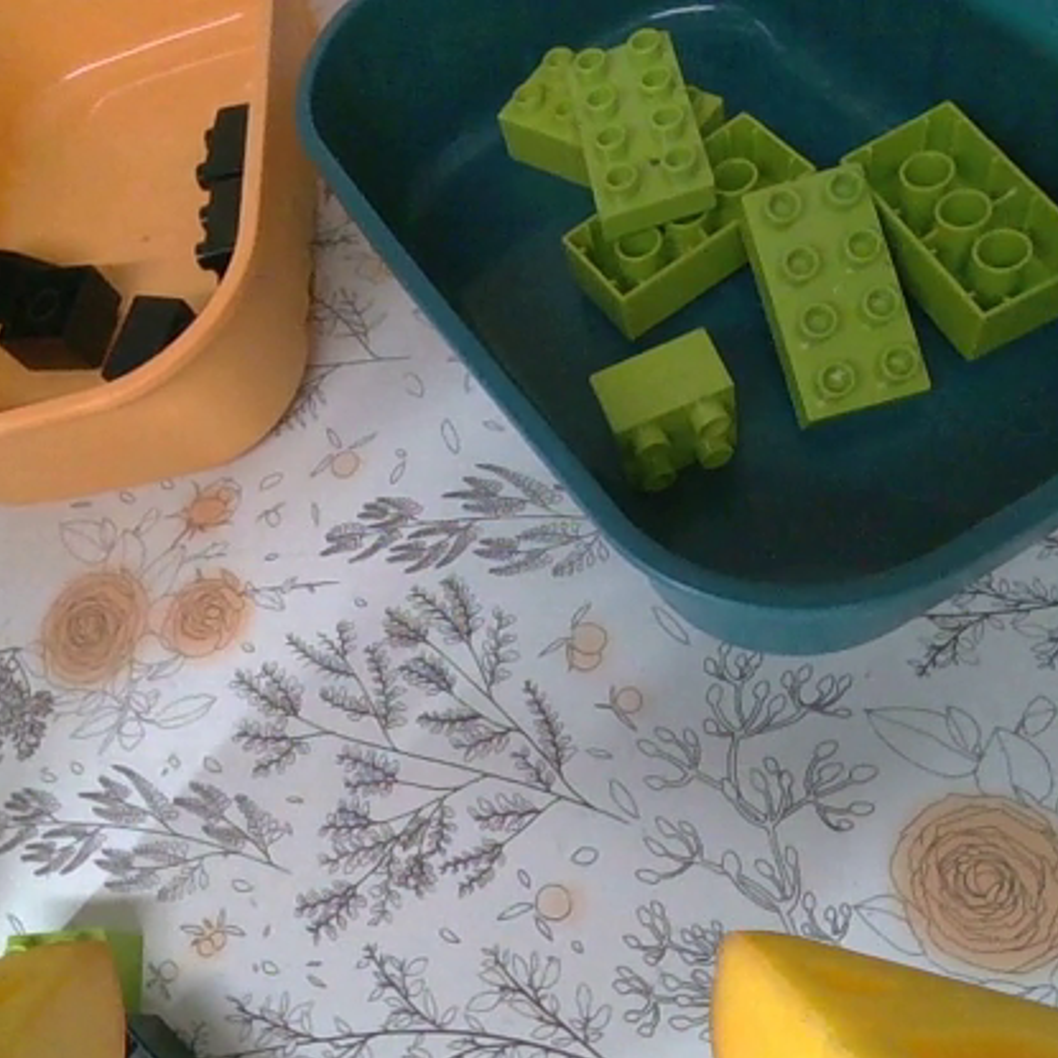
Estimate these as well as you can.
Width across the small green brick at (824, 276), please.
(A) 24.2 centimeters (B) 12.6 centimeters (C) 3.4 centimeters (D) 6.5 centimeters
(C)
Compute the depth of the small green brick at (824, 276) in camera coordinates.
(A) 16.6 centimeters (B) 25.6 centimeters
(B)
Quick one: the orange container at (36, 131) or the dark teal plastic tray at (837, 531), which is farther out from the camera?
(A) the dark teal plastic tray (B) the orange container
(B)
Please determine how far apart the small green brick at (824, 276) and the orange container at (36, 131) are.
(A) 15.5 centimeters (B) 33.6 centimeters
(B)
